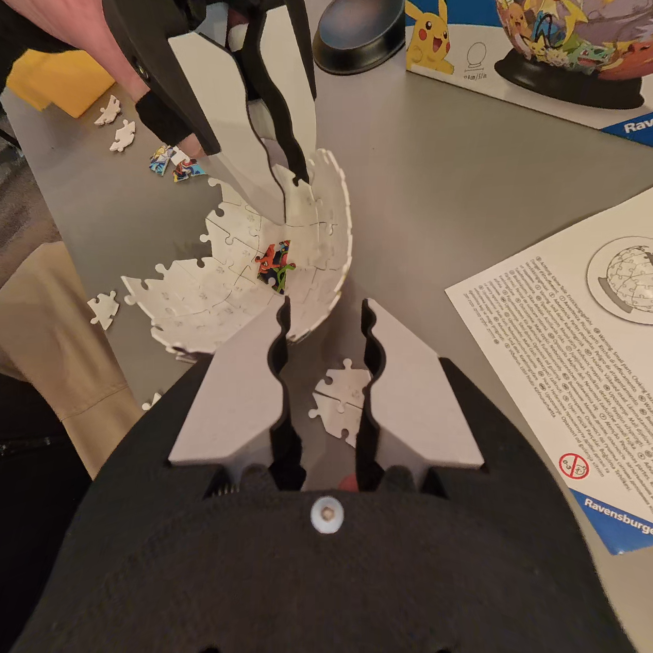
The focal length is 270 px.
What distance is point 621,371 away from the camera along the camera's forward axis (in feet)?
0.458

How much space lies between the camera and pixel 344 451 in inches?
6.71

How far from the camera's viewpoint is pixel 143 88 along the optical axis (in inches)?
5.45

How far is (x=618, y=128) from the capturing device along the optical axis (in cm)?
16.1

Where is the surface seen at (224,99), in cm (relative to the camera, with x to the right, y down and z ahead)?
(-4.8, -10.8, 13.0)

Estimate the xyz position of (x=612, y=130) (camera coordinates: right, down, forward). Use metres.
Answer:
(0.171, -0.117, 0.163)

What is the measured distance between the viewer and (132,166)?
0.956 ft

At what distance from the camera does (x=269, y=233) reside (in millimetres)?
204

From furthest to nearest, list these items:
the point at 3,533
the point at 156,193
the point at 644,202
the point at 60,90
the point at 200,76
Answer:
the point at 60,90 → the point at 156,193 → the point at 3,533 → the point at 644,202 → the point at 200,76

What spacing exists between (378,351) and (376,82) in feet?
0.803

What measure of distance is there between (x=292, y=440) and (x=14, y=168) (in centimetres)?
276.8

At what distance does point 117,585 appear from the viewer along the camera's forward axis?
41 millimetres

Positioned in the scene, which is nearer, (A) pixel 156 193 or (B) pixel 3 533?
(B) pixel 3 533

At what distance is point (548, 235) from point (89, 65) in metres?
0.494

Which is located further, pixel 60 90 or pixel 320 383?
pixel 60 90

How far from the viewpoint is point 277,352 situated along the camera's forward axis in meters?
0.100

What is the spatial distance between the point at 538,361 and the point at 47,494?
350 millimetres
